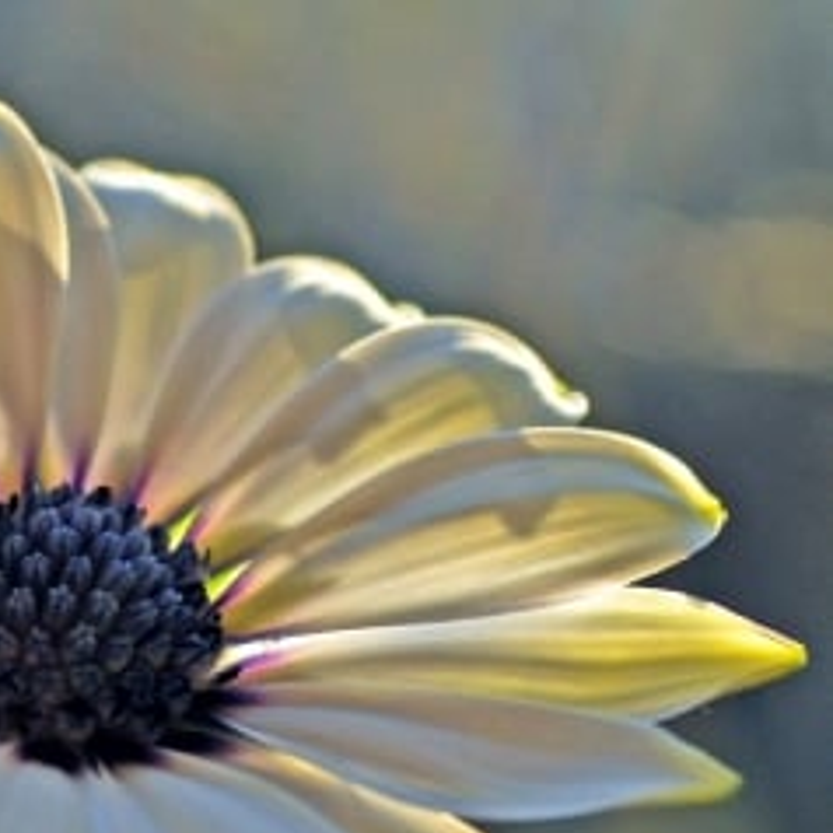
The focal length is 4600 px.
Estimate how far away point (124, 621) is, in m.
0.216
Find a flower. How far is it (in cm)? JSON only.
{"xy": [43, 600], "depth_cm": 21.5}
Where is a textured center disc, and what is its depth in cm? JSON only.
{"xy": [64, 628], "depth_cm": 21.5}
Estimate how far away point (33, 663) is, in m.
0.211
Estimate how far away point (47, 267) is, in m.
0.220
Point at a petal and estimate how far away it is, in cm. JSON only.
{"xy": [554, 652], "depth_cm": 20.8}
